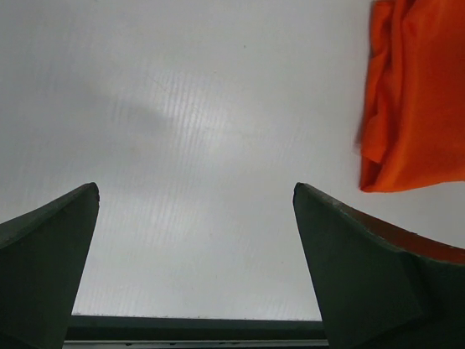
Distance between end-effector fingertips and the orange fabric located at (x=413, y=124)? Something like 24.6cm.
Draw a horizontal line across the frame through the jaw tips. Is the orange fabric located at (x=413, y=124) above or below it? The orange fabric located at (x=413, y=124) appears above the jaw tips in the frame.
